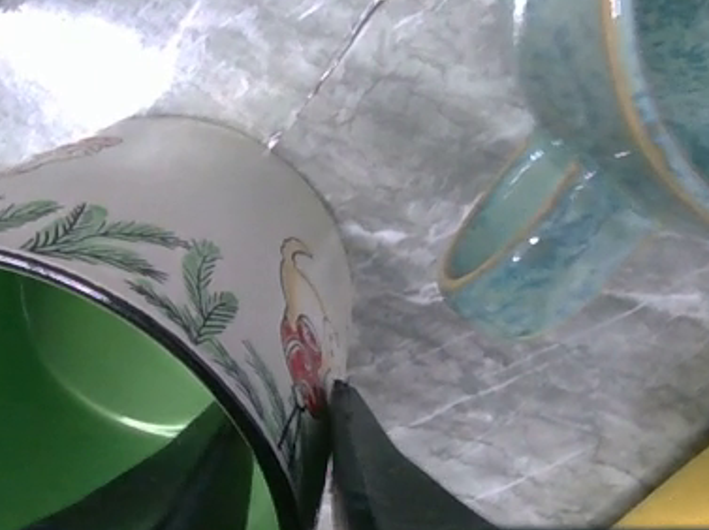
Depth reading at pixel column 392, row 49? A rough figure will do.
191 mm
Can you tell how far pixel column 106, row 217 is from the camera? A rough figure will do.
118 mm
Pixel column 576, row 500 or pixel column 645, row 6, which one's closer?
pixel column 645, row 6
